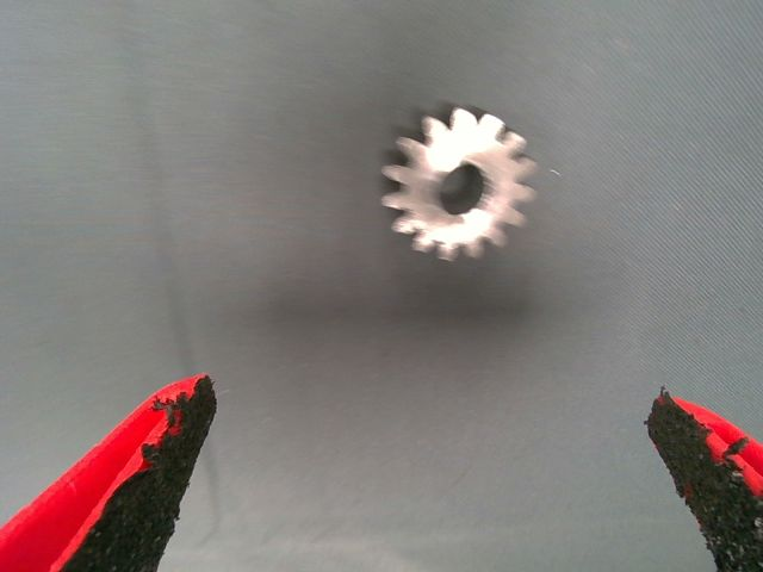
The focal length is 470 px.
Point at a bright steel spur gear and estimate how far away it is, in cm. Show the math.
Pixel: (472, 142)
Opposite edges: (412, 233), (507, 131)
Apparent span = √((507 - 412)² + (233 - 131)²) = 139 px
Real span ≈ 3.8 cm
Distance = focal length × real span / apparent span = 470 × 3.8 / 139 = 12.8 cm
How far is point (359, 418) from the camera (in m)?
0.199
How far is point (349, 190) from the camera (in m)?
0.150
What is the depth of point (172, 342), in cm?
17.3
